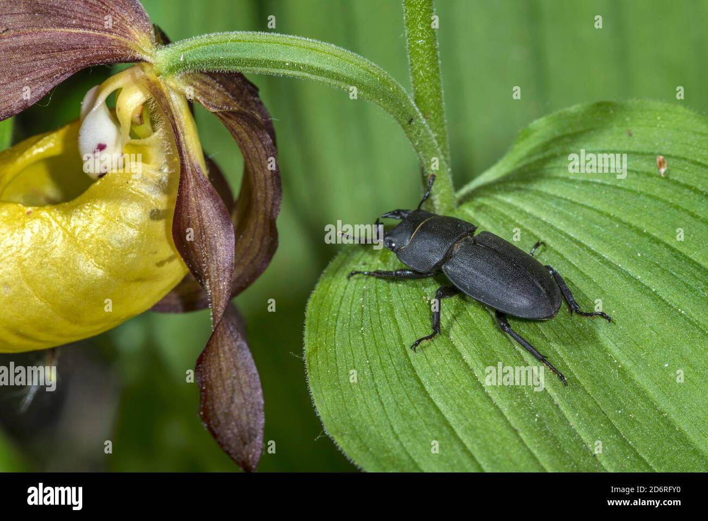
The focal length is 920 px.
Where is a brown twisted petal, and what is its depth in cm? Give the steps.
Location: (215, 276)
Edge pixels: (162, 80), (246, 469)
Span in the image = √((246 − 162)² + (469 − 80)²) = 398 px
Real span ≈ 4.1 cm
Distance = focal length × real span ÷ span in the image = 920 × 4.1 ÷ 398 = 9.5 cm
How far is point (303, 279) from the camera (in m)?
0.13
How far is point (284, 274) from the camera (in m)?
0.13
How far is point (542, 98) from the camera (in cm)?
12.7
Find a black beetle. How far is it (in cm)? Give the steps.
Location: (476, 269)
Edge pixels: (377, 220), (610, 320)
Span in the image = √((610 − 377)² + (320 − 220)²) = 254 px
Real span ≈ 2.7 cm
Distance = focal length × real span ÷ span in the image = 920 × 2.7 ÷ 254 = 9.8 cm
